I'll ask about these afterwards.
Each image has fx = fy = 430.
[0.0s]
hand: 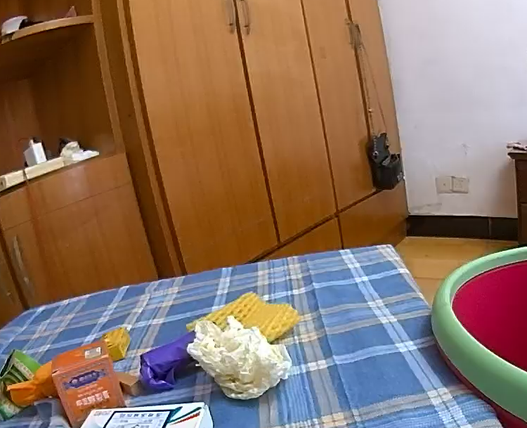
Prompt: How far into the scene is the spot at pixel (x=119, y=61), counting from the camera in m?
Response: 0.99 m

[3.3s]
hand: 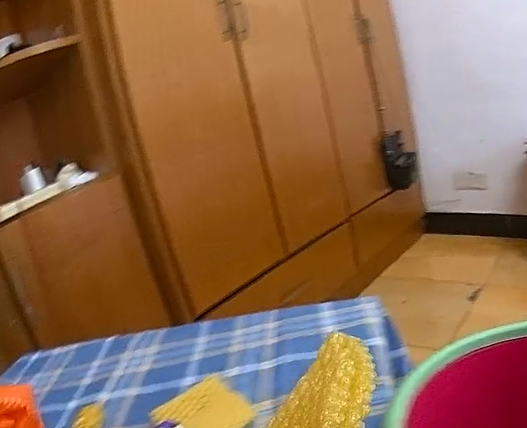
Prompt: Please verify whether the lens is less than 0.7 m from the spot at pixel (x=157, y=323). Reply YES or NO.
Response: NO

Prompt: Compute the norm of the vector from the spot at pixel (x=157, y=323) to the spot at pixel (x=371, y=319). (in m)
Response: 0.75 m

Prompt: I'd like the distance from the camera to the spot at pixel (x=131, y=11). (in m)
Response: 0.96 m

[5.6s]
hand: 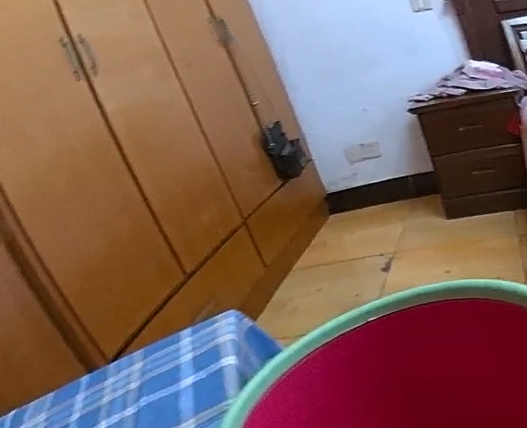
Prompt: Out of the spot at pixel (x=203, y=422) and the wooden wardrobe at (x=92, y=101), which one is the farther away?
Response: the wooden wardrobe at (x=92, y=101)

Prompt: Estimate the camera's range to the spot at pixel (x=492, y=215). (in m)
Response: 1.65 m

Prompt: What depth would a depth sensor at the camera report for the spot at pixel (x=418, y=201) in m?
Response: 2.07 m

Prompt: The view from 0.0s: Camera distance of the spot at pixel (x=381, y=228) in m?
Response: 2.04 m

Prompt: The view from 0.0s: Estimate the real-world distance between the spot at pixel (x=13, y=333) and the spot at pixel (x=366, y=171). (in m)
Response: 1.64 m

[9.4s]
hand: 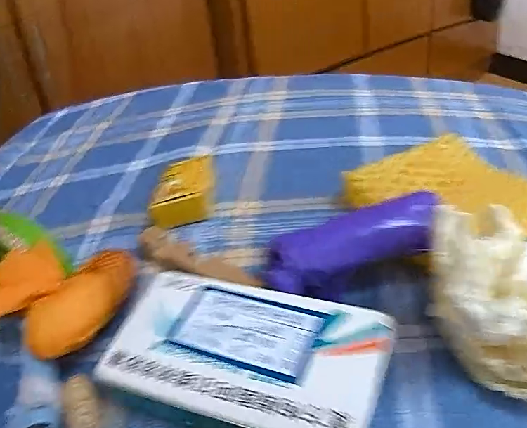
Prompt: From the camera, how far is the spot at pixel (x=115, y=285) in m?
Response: 0.16 m

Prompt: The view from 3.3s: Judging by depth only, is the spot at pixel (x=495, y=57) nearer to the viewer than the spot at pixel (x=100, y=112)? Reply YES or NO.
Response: NO

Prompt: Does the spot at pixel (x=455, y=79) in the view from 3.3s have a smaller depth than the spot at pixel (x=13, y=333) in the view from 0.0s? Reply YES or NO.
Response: NO

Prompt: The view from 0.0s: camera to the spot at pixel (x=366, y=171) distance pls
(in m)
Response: 1.91 m

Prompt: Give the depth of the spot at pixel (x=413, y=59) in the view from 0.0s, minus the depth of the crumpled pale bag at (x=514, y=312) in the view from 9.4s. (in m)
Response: 2.01 m

